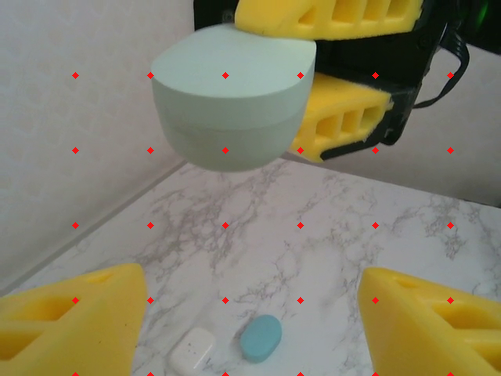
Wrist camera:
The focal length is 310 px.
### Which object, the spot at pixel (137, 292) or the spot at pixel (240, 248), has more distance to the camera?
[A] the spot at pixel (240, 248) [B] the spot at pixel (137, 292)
[A]

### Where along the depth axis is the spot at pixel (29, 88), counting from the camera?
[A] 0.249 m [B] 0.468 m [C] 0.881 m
[B]

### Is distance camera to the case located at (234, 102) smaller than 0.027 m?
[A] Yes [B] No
[B]

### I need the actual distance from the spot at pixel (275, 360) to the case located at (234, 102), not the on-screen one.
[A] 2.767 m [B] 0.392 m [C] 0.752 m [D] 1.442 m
[B]

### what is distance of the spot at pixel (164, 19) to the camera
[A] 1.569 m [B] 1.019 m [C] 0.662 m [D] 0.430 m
[C]

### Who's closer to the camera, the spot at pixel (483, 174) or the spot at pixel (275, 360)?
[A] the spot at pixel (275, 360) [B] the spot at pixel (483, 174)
[A]

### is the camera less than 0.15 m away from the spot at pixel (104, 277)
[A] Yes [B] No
[A]

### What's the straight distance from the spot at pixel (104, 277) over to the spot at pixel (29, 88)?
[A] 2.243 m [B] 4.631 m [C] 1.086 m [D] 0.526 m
[D]

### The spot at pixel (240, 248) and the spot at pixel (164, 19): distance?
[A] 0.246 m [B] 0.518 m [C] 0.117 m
[B]

